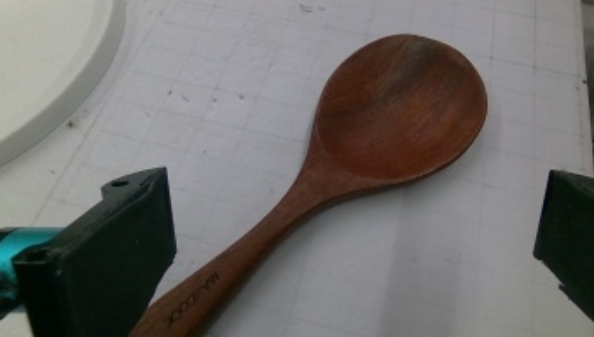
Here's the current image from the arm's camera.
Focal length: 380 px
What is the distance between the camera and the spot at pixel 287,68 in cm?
~21.2 centimetres
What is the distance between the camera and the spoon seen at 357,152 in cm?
~17.5 centimetres
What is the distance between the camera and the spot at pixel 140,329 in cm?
~14.7 centimetres
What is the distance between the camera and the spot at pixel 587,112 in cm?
~19.0 centimetres
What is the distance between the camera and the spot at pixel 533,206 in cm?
~17.0 centimetres
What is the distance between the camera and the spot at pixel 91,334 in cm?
~6.4 centimetres
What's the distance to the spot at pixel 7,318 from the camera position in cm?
~16.1 centimetres
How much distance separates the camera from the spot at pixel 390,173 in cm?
~16.8 centimetres
